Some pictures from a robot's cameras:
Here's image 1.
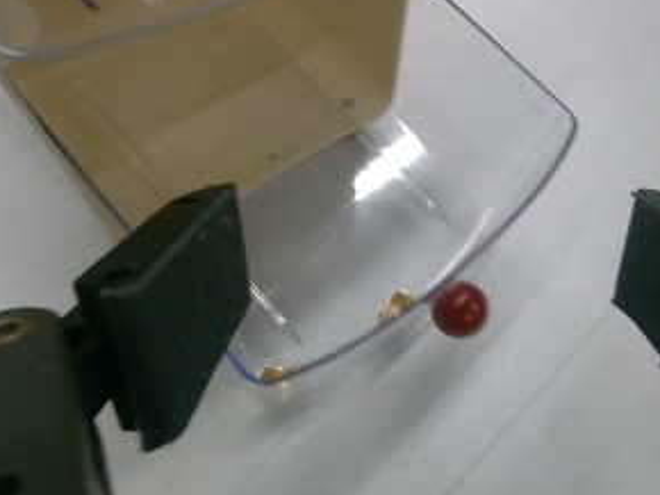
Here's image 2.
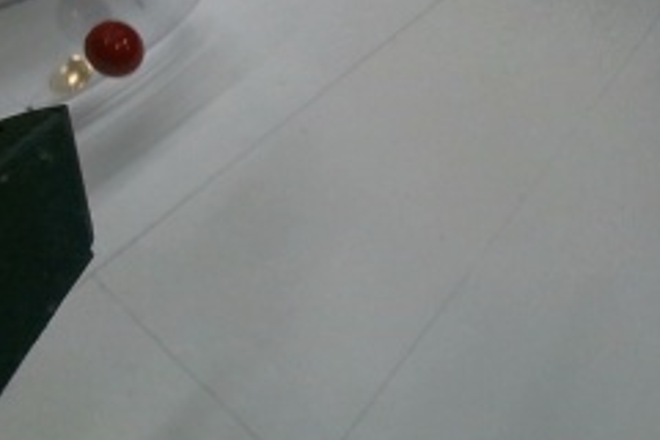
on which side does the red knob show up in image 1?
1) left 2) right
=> 2
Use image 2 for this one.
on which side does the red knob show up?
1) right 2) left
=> 2
